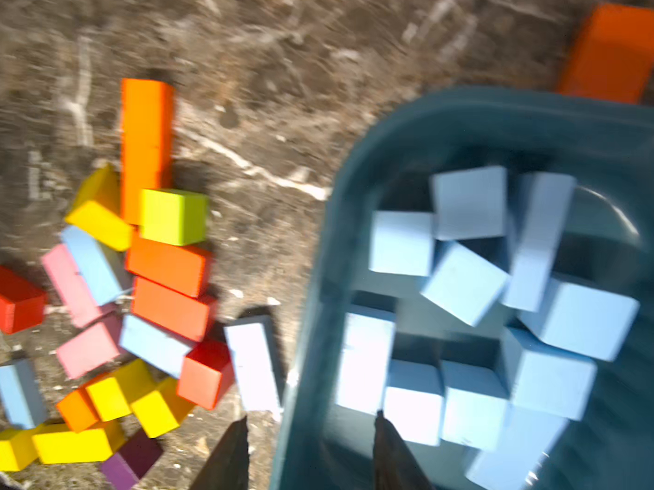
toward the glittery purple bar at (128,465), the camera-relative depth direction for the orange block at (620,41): farther
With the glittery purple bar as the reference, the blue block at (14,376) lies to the left in the picture.
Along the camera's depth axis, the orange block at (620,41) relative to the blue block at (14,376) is closer.
